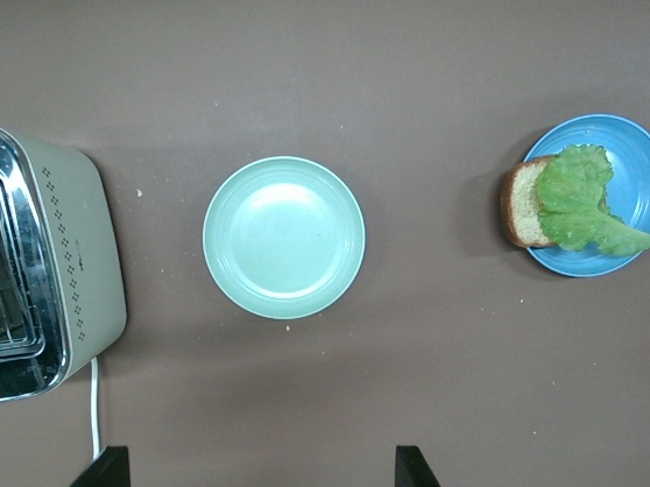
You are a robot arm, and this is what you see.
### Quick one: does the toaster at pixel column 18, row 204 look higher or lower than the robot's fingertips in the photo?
higher

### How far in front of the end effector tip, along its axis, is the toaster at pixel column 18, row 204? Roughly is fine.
approx. 0.23 meters

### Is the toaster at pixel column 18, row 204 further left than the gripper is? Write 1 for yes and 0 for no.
1

